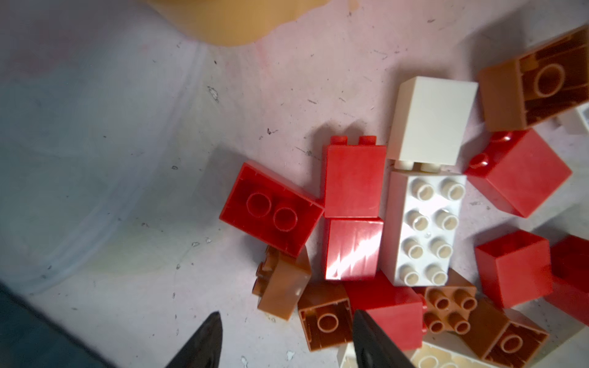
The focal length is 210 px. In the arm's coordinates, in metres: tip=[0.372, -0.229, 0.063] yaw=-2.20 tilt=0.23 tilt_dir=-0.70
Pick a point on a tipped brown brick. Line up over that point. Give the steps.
Tipped brown brick: at (282, 286)
Spot straight below the gripper: (287, 284)
Offset right in the image ~ -0.003 m
Offset up in the image ~ -0.001 m
Image right, in the arm's axes = (cos(yaw), sin(yaw)) = (cos(-2.20), sin(-2.20)) = (-0.589, -0.808)
Image up, in the arm's axes = (-sin(yaw), cos(yaw)) = (0.808, -0.589)
Move = offset right * image right + offset up * image up = -0.003 * (-0.589, -0.808) + (-0.001) * (0.808, -0.589) = (0.001, 0.003) m
New position = tip + move = (0.372, -0.229) + (0.001, 0.003) = (0.373, -0.226) m
Distance to move = sqrt(0.001**2 + 0.003**2) = 0.003 m
Already lined up (within 0.02 m)? 0.003 < 0.02, so yes
